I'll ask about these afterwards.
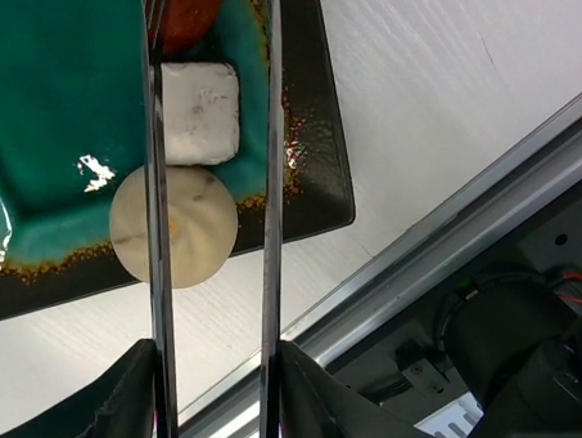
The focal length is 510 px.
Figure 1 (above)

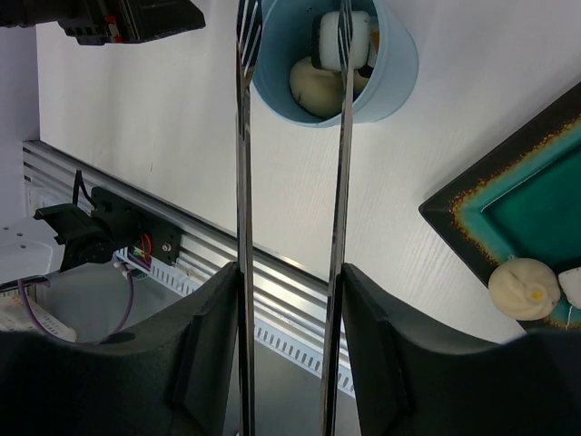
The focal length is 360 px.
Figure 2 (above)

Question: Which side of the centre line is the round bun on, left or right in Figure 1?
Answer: left

